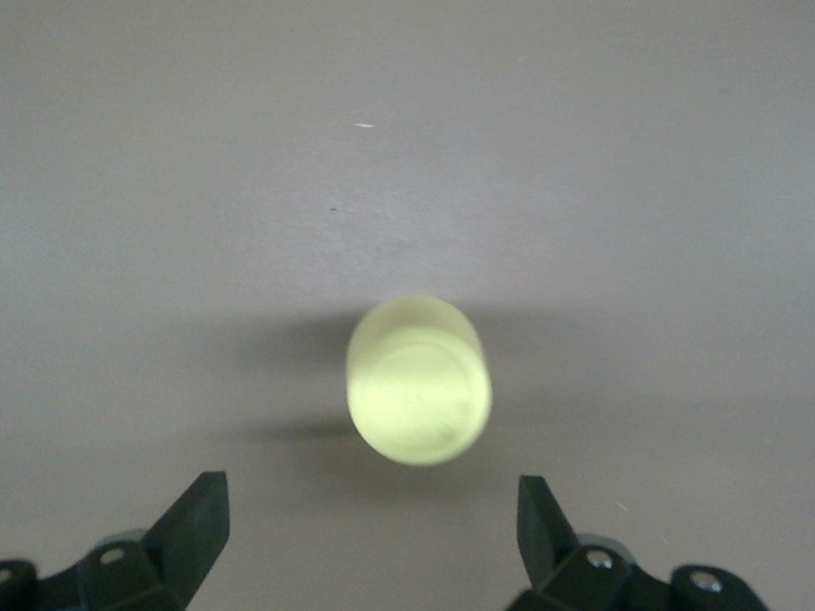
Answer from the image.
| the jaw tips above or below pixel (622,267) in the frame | Below. |
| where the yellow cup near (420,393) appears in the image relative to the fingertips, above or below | Above. |
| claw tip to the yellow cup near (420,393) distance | 0.04 metres. |
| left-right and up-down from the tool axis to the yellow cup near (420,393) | Right by 0.02 metres; up by 0.02 metres. |
